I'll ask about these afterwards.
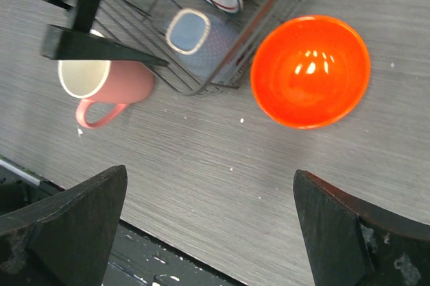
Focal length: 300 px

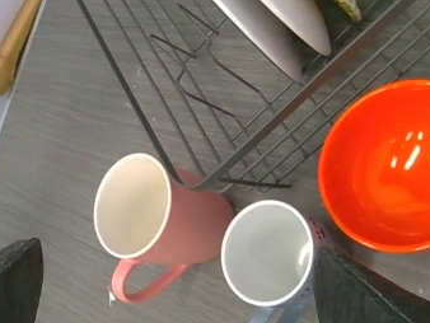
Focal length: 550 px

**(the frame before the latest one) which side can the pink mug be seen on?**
Left.

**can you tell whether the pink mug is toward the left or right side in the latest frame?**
Left.

